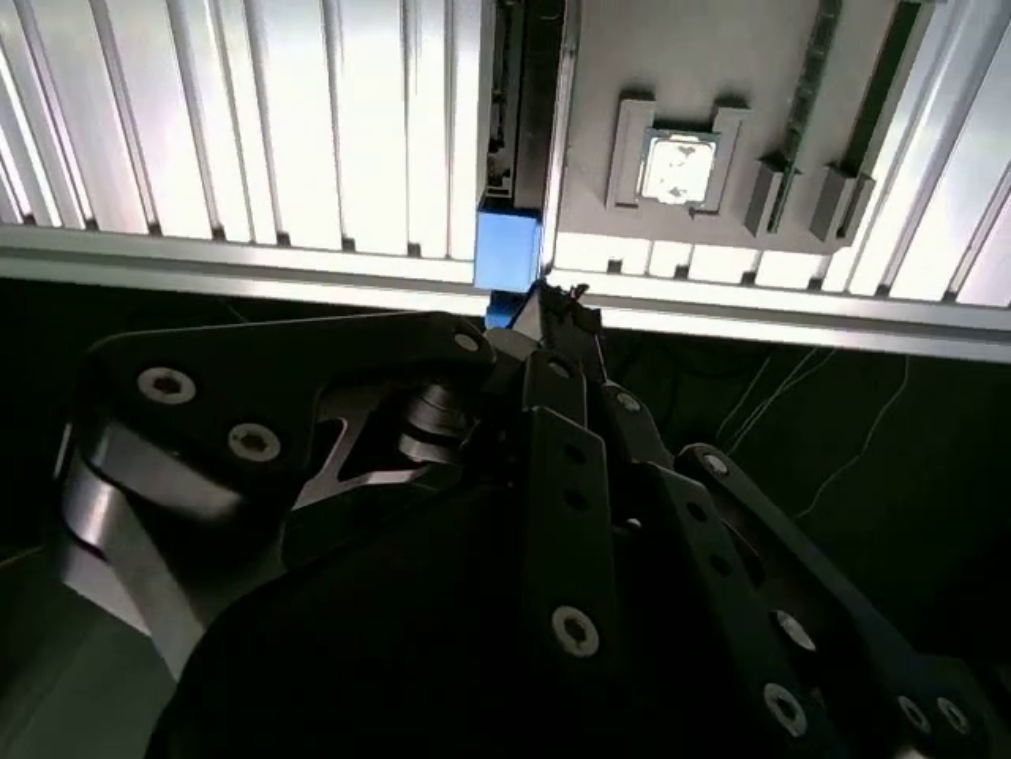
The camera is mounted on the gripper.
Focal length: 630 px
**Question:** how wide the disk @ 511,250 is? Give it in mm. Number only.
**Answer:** 20

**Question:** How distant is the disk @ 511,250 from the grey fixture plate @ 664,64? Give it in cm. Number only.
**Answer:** 16.7

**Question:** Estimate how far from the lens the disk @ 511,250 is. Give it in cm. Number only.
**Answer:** 20.0

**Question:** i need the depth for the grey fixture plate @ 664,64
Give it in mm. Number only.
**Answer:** 300

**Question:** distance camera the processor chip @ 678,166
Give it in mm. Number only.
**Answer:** 315

